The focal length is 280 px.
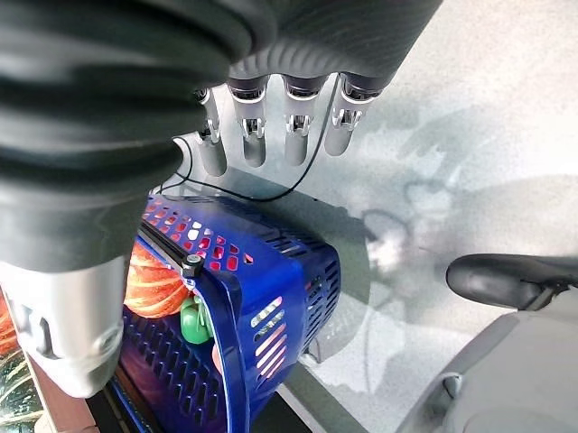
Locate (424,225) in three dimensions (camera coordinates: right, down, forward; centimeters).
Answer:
(25.5, -0.9, 49.1)

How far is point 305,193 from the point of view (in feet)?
1.977

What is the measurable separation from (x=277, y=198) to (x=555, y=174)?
45.7 cm

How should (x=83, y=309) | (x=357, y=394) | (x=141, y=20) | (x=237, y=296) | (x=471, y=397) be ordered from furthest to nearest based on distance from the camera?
1. (x=357, y=394)
2. (x=237, y=296)
3. (x=471, y=397)
4. (x=83, y=309)
5. (x=141, y=20)

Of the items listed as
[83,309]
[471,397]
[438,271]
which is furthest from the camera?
[438,271]

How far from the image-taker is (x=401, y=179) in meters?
0.500

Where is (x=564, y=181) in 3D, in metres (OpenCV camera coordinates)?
(0.393, -0.066, 0.386)

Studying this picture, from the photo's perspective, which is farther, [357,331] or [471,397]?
[357,331]

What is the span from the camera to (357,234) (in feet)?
1.814

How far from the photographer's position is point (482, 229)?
0.448m

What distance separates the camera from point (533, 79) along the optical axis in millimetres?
390

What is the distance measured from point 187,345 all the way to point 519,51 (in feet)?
2.278

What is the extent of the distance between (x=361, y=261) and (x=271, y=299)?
0.300 meters

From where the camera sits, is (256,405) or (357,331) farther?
(357,331)

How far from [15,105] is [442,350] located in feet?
2.049

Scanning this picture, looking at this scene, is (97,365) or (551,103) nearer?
(97,365)

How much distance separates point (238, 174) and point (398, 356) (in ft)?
1.740

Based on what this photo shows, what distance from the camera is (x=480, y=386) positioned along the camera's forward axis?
16.8 cm

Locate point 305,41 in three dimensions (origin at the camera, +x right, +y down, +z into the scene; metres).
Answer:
(0.008, -0.047, 0.072)

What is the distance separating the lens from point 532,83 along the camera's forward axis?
391 millimetres

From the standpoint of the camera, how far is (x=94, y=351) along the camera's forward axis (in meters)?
0.071

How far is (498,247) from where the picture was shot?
1.442ft

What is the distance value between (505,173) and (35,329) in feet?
1.774
